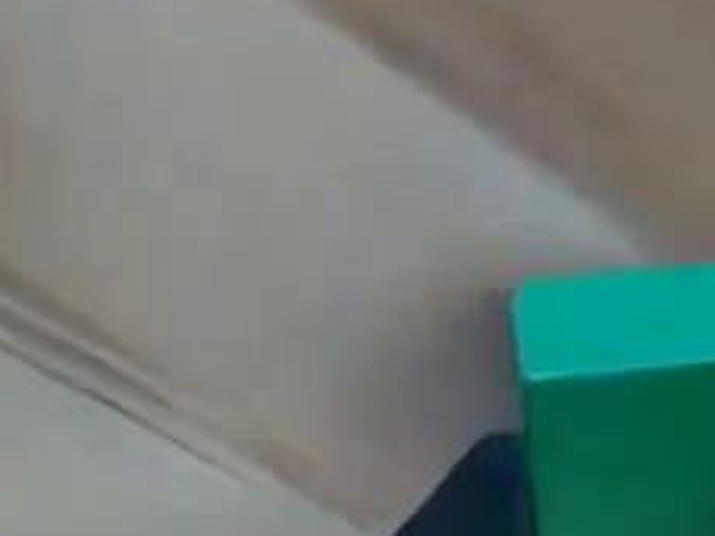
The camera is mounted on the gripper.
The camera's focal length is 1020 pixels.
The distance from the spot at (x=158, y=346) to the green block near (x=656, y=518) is 54 mm.
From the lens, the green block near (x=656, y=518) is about 91 mm away.
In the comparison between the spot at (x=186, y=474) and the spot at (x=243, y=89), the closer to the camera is the spot at (x=243, y=89).
